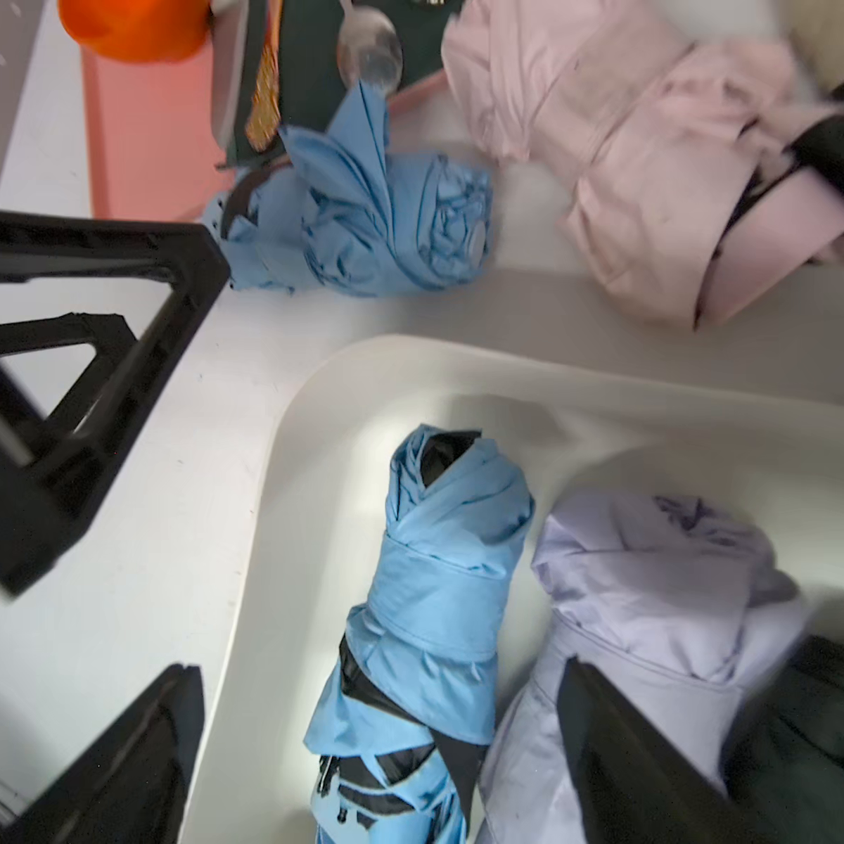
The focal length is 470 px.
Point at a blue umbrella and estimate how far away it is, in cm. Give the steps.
Position in the image: (404, 719)
Opposite edges: (346, 625), (496, 662)
Apparent span = √((496 − 346)² + (662 − 625)²) = 154 px
Real span ≈ 5.9 cm
Depth = focal length × real span / apparent span = 470 × 5.9 / 154 = 18.0 cm
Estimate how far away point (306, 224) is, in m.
0.235
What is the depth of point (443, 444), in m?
0.188
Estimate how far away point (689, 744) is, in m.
0.151
